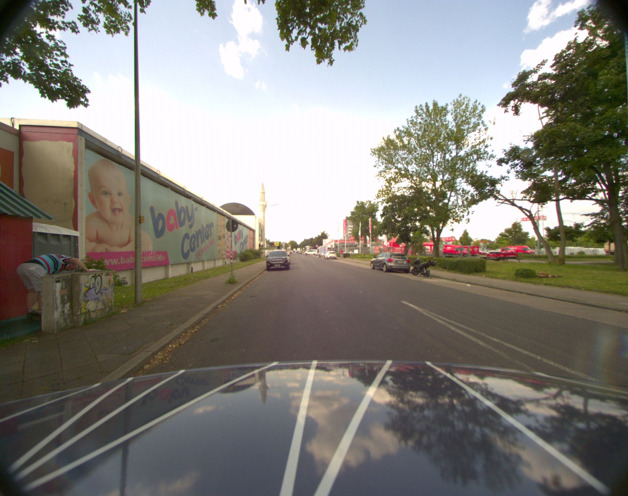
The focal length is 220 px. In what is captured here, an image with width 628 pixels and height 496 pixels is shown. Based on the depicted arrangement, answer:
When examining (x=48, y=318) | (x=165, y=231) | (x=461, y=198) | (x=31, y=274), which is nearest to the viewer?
(x=48, y=318)

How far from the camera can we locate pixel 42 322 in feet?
12.4

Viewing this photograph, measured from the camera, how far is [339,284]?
10731mm

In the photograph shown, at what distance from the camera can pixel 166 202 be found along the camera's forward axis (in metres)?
17.0

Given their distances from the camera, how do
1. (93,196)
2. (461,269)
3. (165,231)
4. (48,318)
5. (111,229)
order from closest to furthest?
(48,318), (93,196), (111,229), (461,269), (165,231)

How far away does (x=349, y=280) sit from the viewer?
1213 centimetres

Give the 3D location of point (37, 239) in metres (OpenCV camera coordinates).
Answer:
(-6.18, -0.25, 4.92)

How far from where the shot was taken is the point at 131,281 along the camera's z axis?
5719mm

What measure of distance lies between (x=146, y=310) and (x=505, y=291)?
41.4 ft

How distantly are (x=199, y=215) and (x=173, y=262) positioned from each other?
6993 mm

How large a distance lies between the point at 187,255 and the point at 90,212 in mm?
9971

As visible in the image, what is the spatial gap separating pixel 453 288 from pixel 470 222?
1978 centimetres

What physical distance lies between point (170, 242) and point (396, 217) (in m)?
35.0

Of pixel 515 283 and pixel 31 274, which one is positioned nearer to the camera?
pixel 31 274

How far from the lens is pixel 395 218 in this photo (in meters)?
34.7

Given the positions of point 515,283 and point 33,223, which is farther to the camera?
point 515,283

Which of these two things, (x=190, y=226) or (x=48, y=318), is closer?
(x=48, y=318)

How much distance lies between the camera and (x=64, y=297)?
404 centimetres

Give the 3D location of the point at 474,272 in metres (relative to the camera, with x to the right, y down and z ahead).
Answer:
(9.44, 1.28, 13.06)

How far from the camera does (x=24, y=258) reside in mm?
4537

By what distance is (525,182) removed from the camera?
81.7 ft

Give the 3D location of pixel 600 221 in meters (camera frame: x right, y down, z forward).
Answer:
(26.08, -2.63, 20.21)

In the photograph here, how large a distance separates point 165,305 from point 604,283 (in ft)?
55.6
